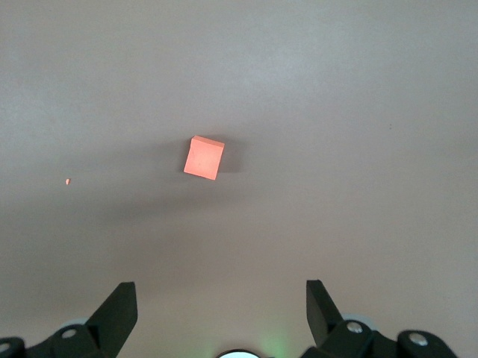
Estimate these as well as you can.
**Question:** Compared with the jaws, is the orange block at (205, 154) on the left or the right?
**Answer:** It's left for the orange block at (205, 154).

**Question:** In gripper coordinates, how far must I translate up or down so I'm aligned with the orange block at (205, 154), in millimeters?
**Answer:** Move the gripper 64 millimeters up.

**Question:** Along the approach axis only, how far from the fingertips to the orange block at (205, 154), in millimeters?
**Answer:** That'd be 364 millimeters.

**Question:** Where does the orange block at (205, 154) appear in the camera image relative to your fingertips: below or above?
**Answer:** The orange block at (205, 154) appears above the fingertips in the camera image.

